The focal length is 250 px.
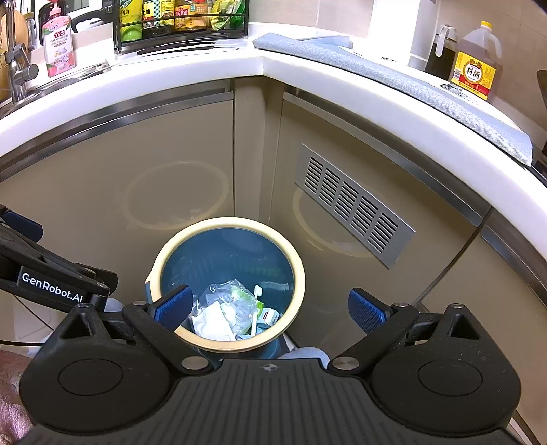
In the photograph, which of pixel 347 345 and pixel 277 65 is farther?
pixel 347 345

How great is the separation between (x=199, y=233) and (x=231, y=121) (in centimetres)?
23.9

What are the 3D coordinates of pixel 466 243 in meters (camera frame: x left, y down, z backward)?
(-0.219, 0.018, -0.226)

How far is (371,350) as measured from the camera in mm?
63

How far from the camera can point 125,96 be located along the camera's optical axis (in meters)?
0.273

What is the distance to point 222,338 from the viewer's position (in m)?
0.535

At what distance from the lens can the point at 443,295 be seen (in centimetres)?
26.7

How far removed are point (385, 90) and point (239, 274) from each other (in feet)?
1.705

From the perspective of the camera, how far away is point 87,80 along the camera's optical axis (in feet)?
0.889

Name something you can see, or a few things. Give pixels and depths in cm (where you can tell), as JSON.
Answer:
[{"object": "pink soap bottle", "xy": [58, 45]}, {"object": "yellow-labelled jug", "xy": [476, 61]}, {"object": "bin", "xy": [297, 270], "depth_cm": 47.0}, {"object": "grey mat", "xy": [393, 77], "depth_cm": 26.6}, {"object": "white counter", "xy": [259, 67], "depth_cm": 36.6}]

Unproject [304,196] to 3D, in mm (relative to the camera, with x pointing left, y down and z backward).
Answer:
(-59, -57, -459)

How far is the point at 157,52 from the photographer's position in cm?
38.7

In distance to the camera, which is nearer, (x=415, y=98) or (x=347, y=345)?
(x=415, y=98)

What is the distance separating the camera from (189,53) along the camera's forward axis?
0.371 m

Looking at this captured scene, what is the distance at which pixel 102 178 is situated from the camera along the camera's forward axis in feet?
1.098

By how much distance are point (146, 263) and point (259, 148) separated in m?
0.345

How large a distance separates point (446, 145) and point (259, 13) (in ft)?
2.440

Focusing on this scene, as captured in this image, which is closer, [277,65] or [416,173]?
[416,173]
